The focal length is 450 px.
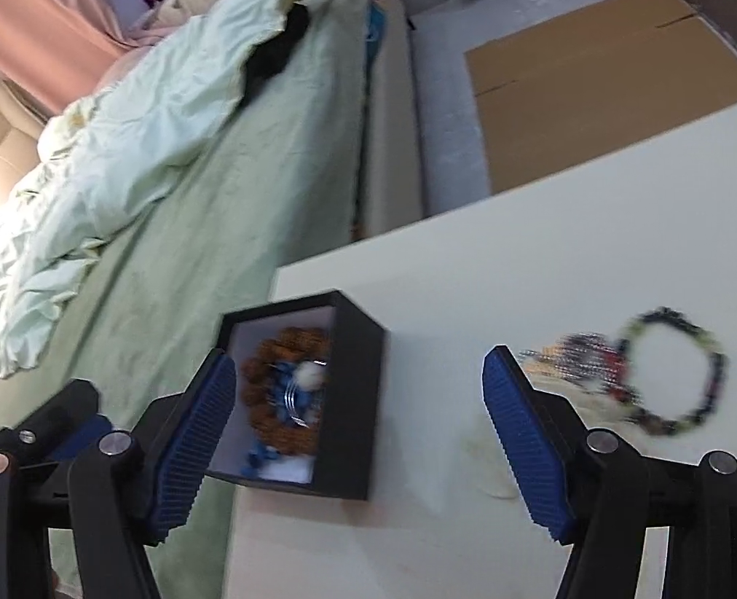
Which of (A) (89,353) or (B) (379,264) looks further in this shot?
(A) (89,353)

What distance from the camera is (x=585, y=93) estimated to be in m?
0.859

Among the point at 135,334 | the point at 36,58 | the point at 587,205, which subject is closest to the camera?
the point at 587,205

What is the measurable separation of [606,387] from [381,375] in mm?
140

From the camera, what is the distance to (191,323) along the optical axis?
0.441 meters

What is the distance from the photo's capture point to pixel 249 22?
2.184 ft

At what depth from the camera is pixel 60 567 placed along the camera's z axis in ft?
1.232

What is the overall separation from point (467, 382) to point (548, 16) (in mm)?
1270

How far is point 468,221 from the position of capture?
0.309 meters

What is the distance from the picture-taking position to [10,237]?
1.004 meters

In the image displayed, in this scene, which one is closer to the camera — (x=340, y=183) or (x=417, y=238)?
(x=417, y=238)

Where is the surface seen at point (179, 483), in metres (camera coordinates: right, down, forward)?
(-0.036, 0.037, 0.077)

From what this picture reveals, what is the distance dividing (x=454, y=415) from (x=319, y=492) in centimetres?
8.7

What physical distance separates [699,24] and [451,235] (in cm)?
105.6

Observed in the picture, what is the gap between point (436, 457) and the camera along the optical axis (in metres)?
0.241

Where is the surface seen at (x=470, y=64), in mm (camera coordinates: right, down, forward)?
(303, -670, 1145)

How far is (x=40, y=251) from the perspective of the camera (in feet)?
2.542

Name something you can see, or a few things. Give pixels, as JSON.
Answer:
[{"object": "green-and-black beaded bracelet", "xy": [677, 382]}]
